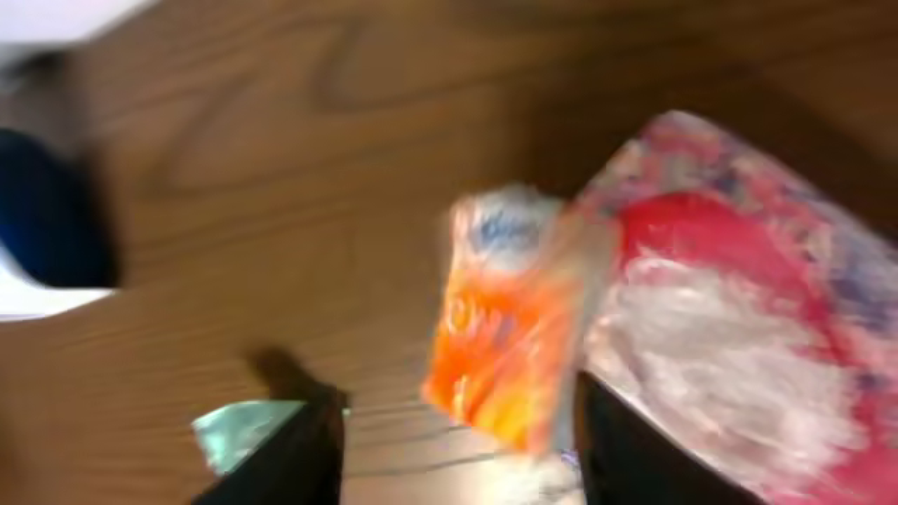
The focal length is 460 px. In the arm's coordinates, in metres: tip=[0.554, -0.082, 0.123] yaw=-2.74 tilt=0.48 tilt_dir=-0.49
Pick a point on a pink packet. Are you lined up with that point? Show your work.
Pink packet: at (730, 323)
Going straight down, the gripper lands at: (529, 308)
Offset right in the picture ≈ 0.066 m
Offset up in the picture ≈ 0.012 m (measured in the arm's xy plane; from this camera angle, the point appears below the landing spot)
Picture right, in the arm's axes = (cos(yaw), sin(yaw)) = (cos(-2.74), sin(-2.74)) = (-0.920, -0.391)
Picture up, in the arm's axes = (-sin(yaw), cos(yaw)) = (0.391, -0.920)
Move = offset right · picture right + offset up · picture up = 0.066 · (-0.920, -0.391) + 0.012 · (0.391, -0.920) = (-0.056, -0.037) m
Goal = tip + move = (0.554, -0.082) + (-0.056, -0.037) = (0.498, -0.119) m
Distance to move = √((-0.056)² + (-0.037)²) = 0.067 m
Lined up (within 0.02 m)? 0.067 ≥ 0.02, so no
